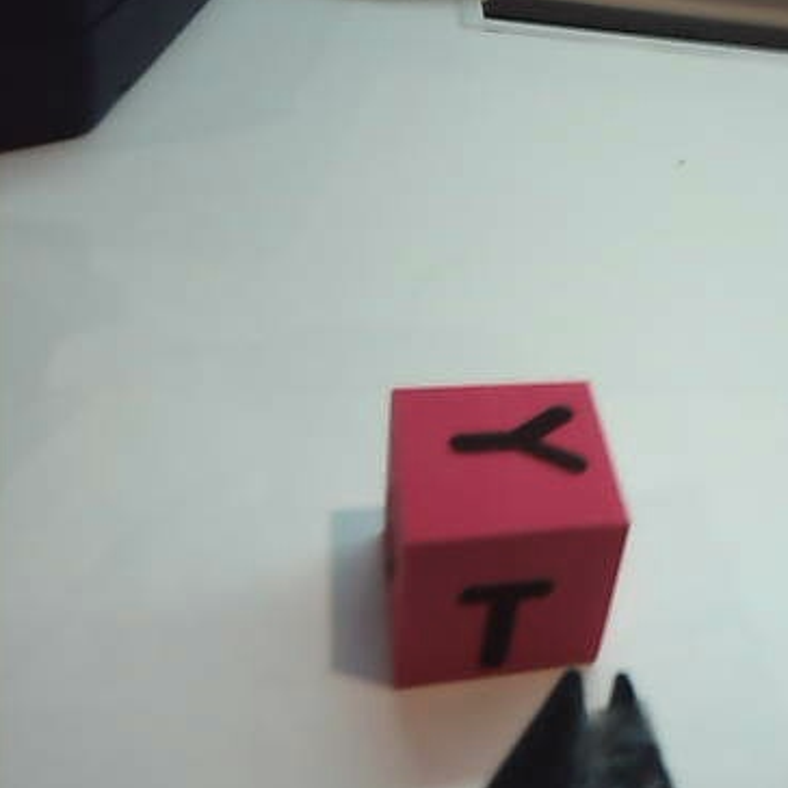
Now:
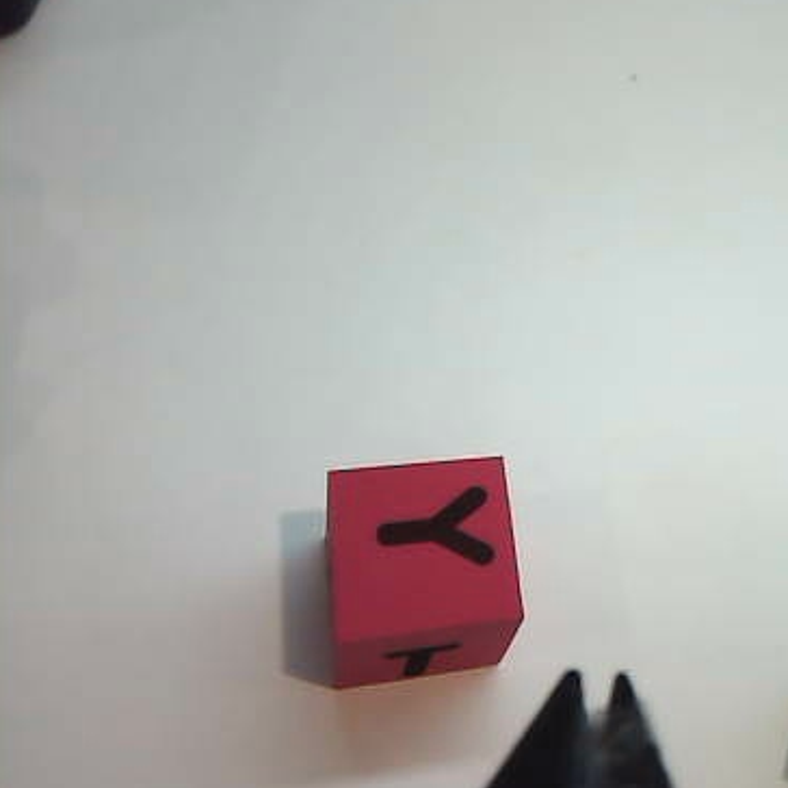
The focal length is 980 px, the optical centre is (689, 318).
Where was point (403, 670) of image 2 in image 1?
[482, 644]
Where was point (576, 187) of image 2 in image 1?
[634, 240]
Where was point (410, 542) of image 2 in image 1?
[489, 451]
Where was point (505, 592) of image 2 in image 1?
[605, 499]
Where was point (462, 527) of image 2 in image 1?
[548, 439]
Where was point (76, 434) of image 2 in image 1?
[105, 440]
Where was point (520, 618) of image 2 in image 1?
[626, 529]
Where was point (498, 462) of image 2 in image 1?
[584, 387]
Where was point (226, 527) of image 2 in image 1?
[268, 524]
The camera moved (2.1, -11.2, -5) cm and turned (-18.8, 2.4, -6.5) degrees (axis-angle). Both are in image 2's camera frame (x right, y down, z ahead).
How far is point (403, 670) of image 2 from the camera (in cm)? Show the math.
Same point in image 1: (482, 644)
Lens distortion: small
Corrected for the turn = (482, 644) rotated by (18.8, -2.4, 6.5) degrees = (433, 287)
Shift in y = 287 - 670 = -383 px
Pixels from centre = 287 - 318 = -31 px
Depth = (focal length * move down - pixels from centre * move ahead) / shift = (980 * (-11.2) - (-31) * (-5)) / (-383) = (-10976 - 155) / (-383) = -11131 / (-383) = 29.1 cm
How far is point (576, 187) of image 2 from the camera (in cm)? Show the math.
Same point in image 1: (634, 240)
Lens distortion: small
Corrected for the turn = (634, 240) rotated by (18.8, -2.4, 6.5) degrees = (615, -114)
Shift in y = -114 - 187 = -301 px
Pixels from centre = -114 - 318 = -432 px
Depth = (focal length * move down - pixels from centre * move ahead) / shift = (980 * (-11.2) - (-432) * (-5)) / (-301) = (-10976 - 2160) / (-301) = -13136 / (-301) = 43.6 cm
